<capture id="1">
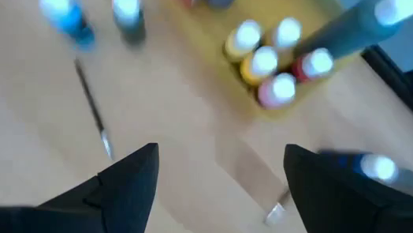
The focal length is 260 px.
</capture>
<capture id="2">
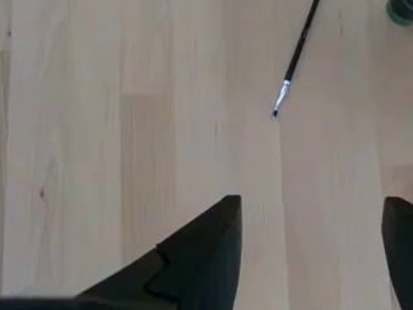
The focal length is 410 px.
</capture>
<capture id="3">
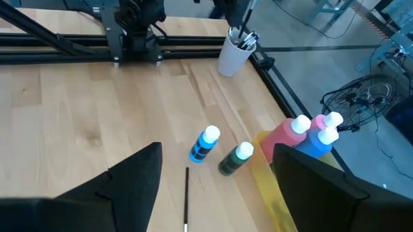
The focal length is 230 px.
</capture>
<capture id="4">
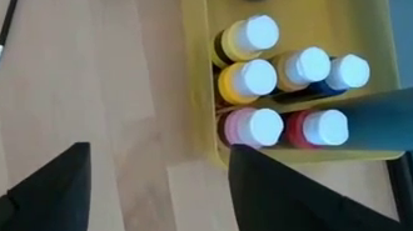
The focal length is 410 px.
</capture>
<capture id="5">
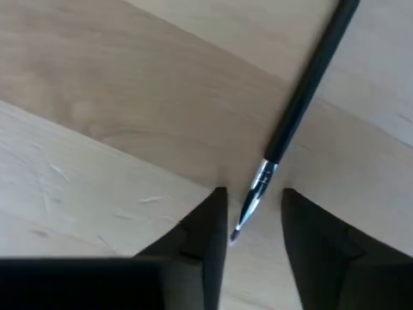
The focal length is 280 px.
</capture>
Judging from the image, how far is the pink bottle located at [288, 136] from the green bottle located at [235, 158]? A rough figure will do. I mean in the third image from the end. 4 inches
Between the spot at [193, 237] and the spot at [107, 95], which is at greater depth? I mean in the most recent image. The spot at [107, 95]
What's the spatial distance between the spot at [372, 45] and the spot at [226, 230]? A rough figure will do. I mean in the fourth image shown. 9 inches
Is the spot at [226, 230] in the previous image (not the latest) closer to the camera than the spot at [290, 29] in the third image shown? Yes
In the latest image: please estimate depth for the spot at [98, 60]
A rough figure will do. 3 inches
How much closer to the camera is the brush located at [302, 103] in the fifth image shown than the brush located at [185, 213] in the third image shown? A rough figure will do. 13 inches
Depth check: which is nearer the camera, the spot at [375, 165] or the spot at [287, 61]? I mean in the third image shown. The spot at [375, 165]
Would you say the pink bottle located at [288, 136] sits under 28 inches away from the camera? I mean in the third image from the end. Yes
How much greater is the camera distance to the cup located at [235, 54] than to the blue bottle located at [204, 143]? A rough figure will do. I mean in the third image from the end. 7 inches
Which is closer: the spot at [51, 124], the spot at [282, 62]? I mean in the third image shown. The spot at [51, 124]
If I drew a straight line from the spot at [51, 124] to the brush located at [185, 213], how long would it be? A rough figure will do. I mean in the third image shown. 12 inches
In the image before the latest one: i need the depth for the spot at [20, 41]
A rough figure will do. 13 inches
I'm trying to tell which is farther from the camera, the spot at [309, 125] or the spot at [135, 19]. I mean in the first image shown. The spot at [309, 125]
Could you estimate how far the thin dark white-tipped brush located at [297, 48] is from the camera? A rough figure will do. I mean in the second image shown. 15 inches
